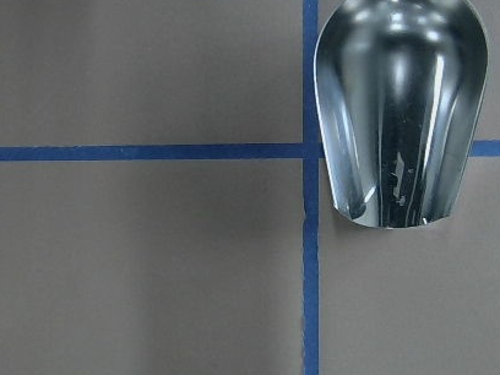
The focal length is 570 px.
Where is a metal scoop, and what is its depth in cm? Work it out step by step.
Pixel: (401, 52)
Edges: (316, 47), (485, 47)
Apparent size = 485 − 316 = 169 px
True size ≈ 9.3 cm
Depth = focal length × true size / apparent size = 570 × 9.3 / 169 = 31.4 cm
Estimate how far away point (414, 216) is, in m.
0.338
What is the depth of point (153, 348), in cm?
37.6
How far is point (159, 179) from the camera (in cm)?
38.1
